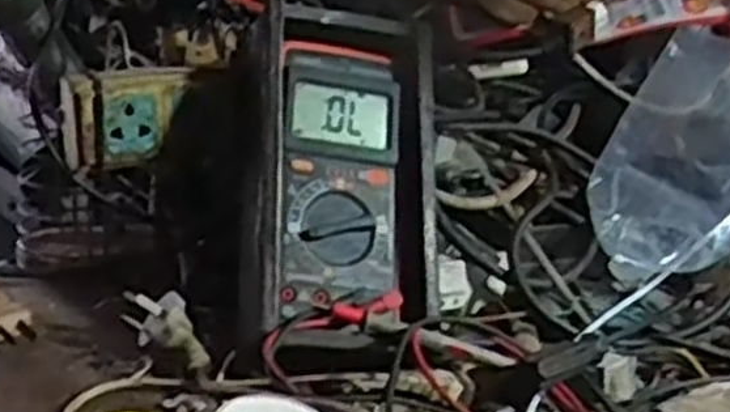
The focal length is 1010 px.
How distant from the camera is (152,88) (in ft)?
1.940

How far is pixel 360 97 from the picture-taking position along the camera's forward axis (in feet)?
1.966

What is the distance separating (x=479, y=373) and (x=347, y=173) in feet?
0.449

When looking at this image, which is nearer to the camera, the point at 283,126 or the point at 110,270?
the point at 283,126

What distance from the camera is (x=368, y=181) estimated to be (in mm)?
591

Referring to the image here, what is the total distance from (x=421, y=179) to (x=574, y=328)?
14.5 cm

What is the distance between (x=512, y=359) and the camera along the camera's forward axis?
0.553 meters

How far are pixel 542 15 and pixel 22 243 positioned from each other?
1.482 feet

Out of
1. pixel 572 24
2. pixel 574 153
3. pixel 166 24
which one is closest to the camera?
pixel 166 24

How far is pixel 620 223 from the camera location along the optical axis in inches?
27.07

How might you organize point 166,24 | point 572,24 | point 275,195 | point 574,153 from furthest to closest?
1. point 572,24
2. point 574,153
3. point 166,24
4. point 275,195

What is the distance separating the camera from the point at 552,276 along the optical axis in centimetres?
65.1

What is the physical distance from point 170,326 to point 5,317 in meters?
0.091

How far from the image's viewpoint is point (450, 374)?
55.2 cm

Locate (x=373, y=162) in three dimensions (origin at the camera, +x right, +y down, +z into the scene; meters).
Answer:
(0.005, -0.025, 0.596)

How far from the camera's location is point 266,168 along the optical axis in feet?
1.832

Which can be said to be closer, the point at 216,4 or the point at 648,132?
the point at 216,4

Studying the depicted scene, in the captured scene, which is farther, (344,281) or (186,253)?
(186,253)

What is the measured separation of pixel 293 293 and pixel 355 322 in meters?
0.039

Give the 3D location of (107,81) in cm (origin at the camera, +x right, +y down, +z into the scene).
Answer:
(-14.7, -7.1, 57.3)

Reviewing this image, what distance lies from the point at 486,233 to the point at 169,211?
21.1 cm

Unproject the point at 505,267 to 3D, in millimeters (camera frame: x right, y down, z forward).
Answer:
(89, 39, 644)

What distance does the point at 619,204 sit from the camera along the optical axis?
27.63 inches
